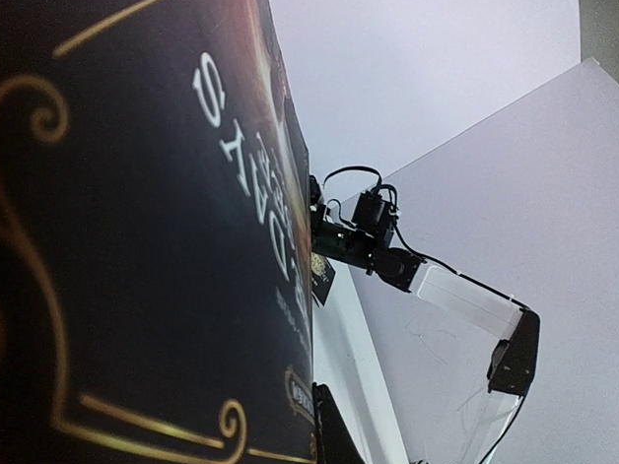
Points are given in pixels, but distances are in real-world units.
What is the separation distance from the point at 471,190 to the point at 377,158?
0.266 metres

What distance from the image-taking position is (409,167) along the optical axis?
91.9cm

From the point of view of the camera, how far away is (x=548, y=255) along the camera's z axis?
640mm

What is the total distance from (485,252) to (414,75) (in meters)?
0.441

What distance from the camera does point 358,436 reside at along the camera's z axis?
1.703 feet

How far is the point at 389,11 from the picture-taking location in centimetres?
50.6

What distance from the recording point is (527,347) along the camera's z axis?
394 mm

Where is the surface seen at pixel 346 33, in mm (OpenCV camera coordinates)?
(69, -359, 532)

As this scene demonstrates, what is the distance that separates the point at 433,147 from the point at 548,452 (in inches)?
32.93

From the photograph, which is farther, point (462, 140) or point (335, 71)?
point (462, 140)

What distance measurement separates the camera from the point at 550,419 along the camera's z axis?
52.1cm

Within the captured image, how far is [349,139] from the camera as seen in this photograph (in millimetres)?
781

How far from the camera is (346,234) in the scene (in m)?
0.543

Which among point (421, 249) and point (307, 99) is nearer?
point (307, 99)

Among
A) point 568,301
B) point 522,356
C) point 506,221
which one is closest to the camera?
point 522,356

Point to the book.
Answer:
(140,241)

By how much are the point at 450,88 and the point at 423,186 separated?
280mm

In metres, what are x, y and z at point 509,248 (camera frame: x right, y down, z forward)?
(0.473, 0.041, 0.700)
